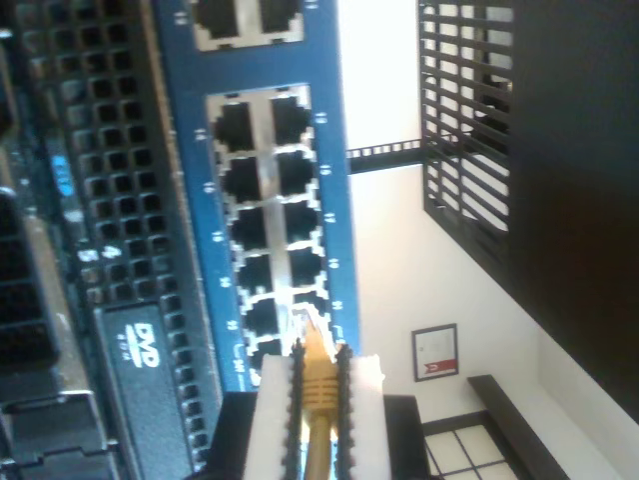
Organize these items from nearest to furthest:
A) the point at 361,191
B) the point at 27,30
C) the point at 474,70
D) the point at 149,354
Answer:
1. the point at 27,30
2. the point at 149,354
3. the point at 474,70
4. the point at 361,191

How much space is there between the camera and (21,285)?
5.62 inches

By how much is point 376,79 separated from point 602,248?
2.44 meters

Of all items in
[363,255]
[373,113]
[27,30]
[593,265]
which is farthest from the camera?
[363,255]

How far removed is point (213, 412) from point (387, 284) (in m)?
3.62

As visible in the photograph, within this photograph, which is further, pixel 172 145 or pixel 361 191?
pixel 361 191

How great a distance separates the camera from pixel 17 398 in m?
0.15

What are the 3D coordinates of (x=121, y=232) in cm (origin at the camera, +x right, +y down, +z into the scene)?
(-4.9, -0.1, 14.6)

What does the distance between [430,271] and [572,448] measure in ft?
4.45

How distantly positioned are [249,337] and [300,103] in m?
0.07

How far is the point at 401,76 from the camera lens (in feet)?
8.78

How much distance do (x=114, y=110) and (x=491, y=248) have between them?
37.3cm

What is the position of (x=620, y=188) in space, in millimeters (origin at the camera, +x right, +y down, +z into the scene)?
(142, -24, 297)

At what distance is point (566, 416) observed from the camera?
390.4 centimetres

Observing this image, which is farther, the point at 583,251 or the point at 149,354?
the point at 583,251

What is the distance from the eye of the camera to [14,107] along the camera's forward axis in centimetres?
13.1

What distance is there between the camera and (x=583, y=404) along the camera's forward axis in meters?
3.58

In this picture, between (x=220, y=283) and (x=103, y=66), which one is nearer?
(x=103, y=66)

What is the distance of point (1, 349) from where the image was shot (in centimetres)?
14.7

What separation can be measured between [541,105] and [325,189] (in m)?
0.24

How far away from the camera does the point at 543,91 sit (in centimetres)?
35.2

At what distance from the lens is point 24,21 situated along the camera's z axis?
0.13m

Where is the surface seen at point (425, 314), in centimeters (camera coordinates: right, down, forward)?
(63.9, 49.8, 393.8)
